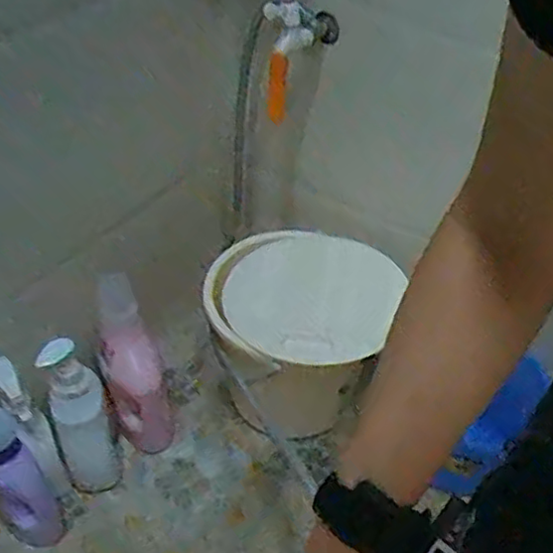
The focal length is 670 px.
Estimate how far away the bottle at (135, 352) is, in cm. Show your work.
Edge pixels: (101, 275), (160, 452)
True size ≈ 28.7 cm
Apparent size = √((160 - 101)² + (452 - 275)²) = 187 px
Depth = focal length × true size / apparent size = 670 × 28.7 / 187 = 102.8 cm
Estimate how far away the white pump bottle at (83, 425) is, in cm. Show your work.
Edge pixels: (57, 337), (102, 491)
True size ≈ 23.7 cm
Apparent size = √((102 - 57)² + (491 - 337)²) = 160 px
Depth = focal length × true size / apparent size = 670 × 23.7 / 160 = 99.2 cm
